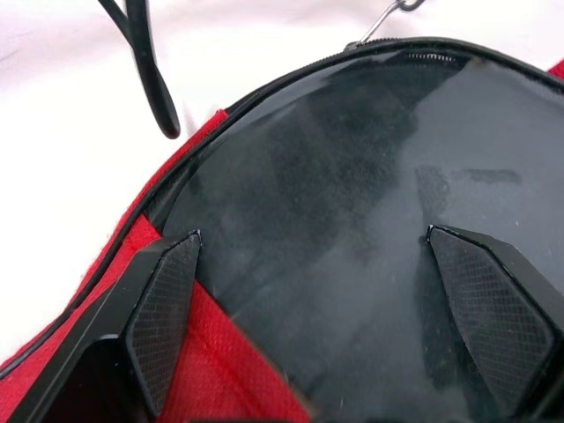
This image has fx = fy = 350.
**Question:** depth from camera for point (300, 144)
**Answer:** 120 mm.

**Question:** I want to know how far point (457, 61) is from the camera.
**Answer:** 136 mm.

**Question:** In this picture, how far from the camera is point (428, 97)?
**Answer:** 130 mm.

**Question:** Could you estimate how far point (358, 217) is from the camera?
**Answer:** 108 mm.

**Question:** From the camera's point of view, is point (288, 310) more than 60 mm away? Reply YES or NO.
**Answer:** YES.

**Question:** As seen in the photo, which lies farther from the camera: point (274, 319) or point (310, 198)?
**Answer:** Point (310, 198).

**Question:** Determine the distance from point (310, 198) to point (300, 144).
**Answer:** 21 mm.

